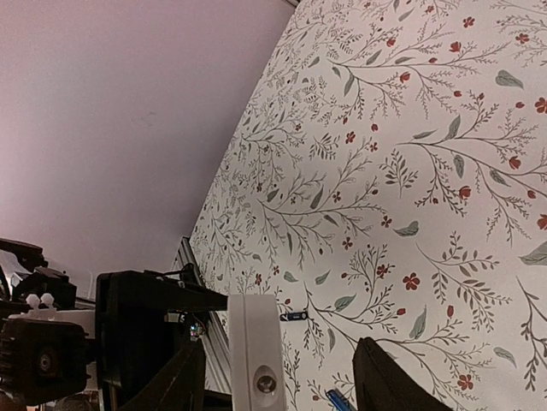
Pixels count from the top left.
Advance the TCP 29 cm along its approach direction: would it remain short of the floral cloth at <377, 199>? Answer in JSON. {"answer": false}
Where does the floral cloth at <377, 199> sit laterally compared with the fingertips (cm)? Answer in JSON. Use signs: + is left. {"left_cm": -11.0}
